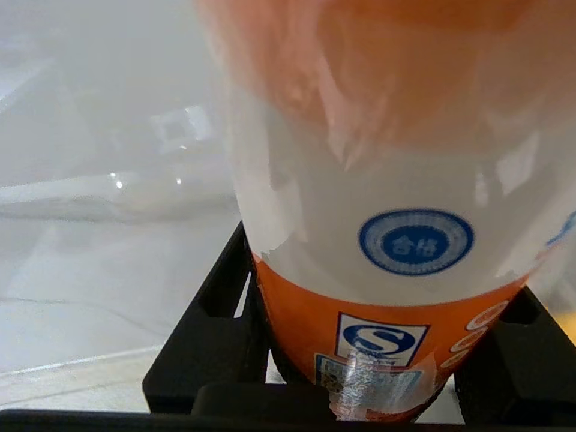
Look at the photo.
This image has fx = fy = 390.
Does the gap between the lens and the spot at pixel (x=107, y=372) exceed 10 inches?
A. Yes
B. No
A.
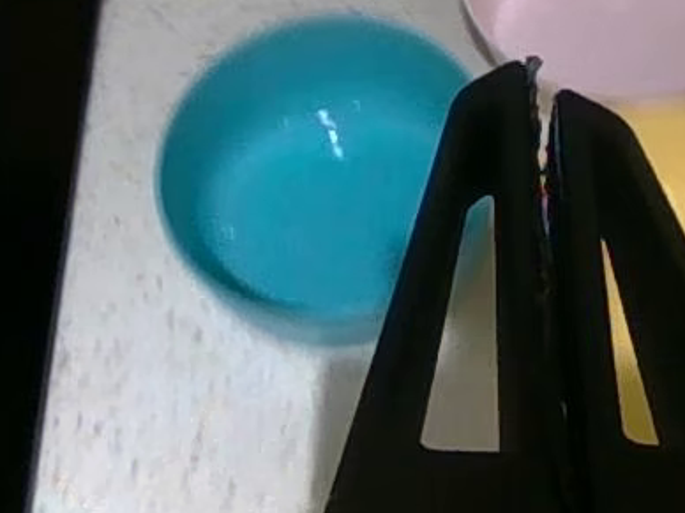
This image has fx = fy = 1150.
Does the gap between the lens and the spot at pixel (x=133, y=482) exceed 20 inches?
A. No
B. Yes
A.
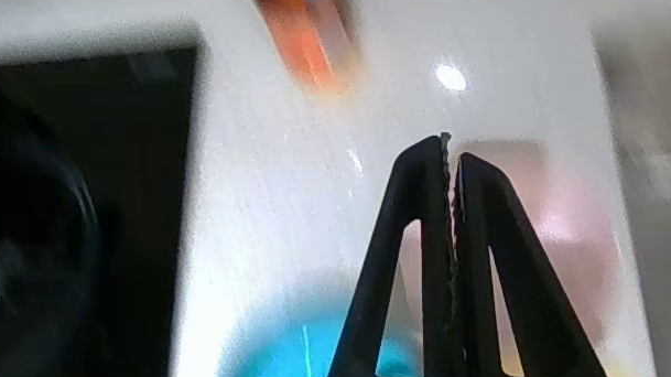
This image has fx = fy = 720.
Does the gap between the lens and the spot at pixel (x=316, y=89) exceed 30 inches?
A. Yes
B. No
B.
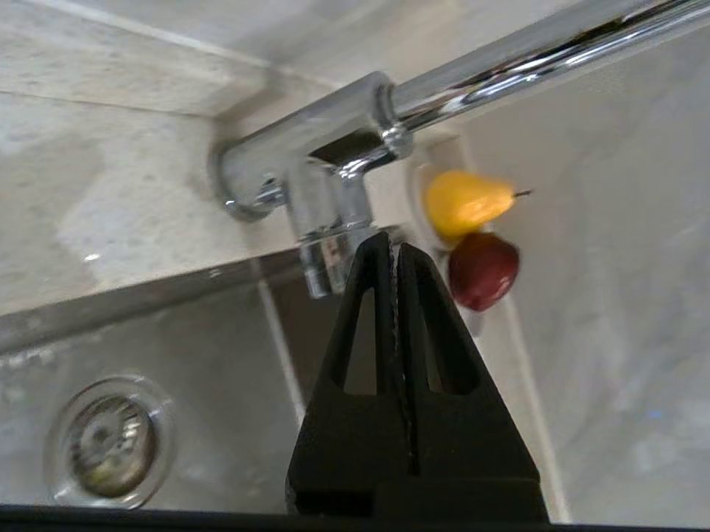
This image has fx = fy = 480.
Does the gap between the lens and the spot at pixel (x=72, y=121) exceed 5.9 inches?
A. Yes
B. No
A.
